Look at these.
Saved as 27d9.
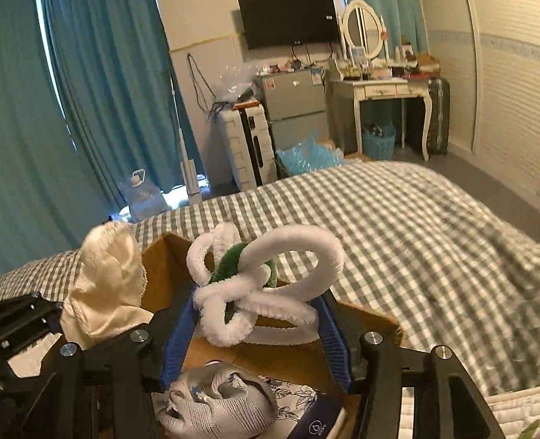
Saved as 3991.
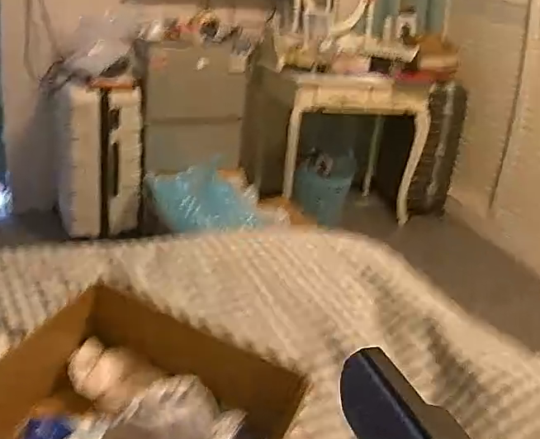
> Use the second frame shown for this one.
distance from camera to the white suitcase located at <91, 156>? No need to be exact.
About 1.7 m from the camera.
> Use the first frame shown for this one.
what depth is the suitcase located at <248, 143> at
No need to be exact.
The camera is 1.5 m from the suitcase located at <248, 143>.
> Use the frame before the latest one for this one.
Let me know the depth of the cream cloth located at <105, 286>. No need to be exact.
It's about 0.1 m away.
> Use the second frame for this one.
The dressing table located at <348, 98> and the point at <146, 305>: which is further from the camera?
Farther: the dressing table located at <348, 98>
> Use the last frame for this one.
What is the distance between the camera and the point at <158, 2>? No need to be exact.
I'd say 2.0 m.
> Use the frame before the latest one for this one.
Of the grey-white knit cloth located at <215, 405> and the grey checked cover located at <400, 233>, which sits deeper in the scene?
I think the grey checked cover.
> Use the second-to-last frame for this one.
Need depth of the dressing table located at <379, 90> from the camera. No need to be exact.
1.5 m.
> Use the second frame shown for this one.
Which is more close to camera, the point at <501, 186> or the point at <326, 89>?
That would be the point at <326, 89>.
